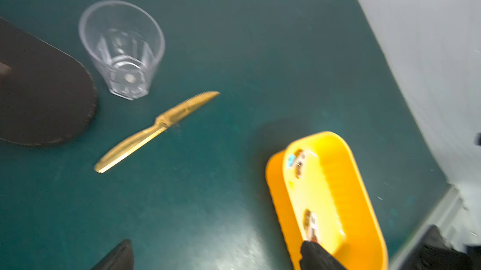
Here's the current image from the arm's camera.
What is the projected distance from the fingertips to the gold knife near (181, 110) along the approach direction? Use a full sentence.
Depth-wise, along the approach, the gold knife near (181, 110) lies in front of the fingers by 0.239 m.
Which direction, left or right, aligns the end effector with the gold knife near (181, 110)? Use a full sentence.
The gold knife near (181, 110) is positioned to the gripper's left.
